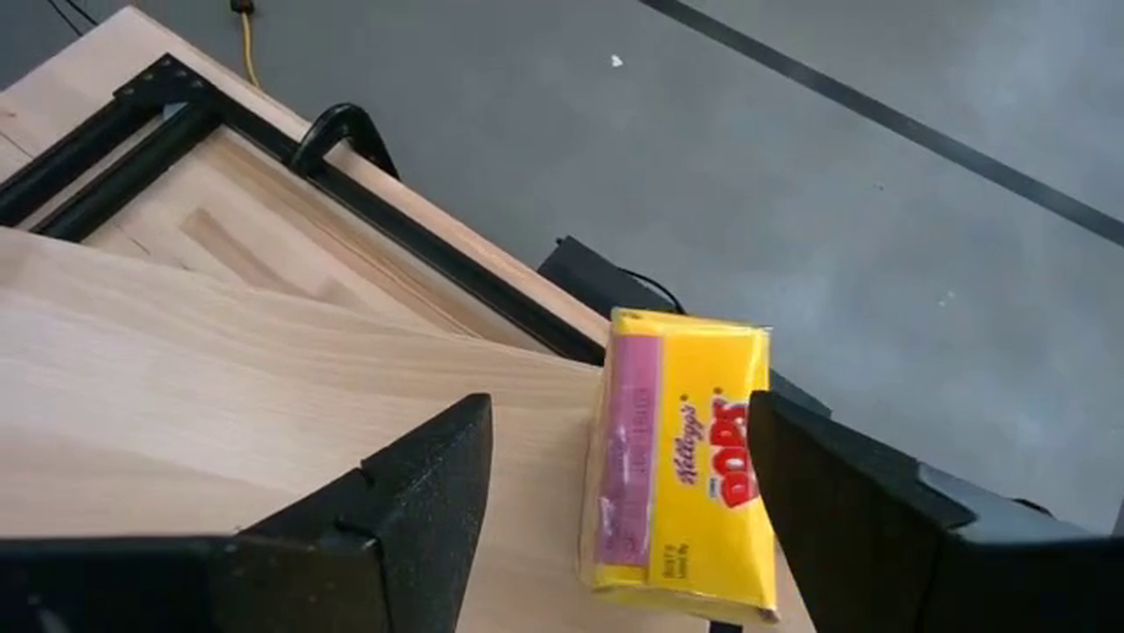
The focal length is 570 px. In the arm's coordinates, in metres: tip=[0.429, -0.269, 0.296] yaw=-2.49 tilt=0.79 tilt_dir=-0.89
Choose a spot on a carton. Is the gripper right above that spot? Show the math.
Carton: at (682, 461)
Going straight down, the gripper lands at: (620, 445)
Offset right in the picture ≈ 0.014 m
Offset up in the picture ≈ -0.003 m
Picture right, in the arm's axes = (cos(yaw), sin(yaw)) = (cos(-2.49), sin(-2.49)) = (-0.795, -0.606)
Picture up, in the arm's axes = (-sin(yaw), cos(yaw)) = (0.606, -0.795)
Move = offset right × picture right + offset up × picture up = 0.014 × (-0.795, -0.606) + (-0.003) × (0.606, -0.795) = (-0.013, -0.006) m
Goal = tip + move = (0.429, -0.269) + (-0.013, -0.006) = (0.416, -0.275) m
Distance to move = √((-0.013)² + (-0.006)²) = 0.014 m
Lined up (within 0.02 m)? 0.014 < 0.02, so yes
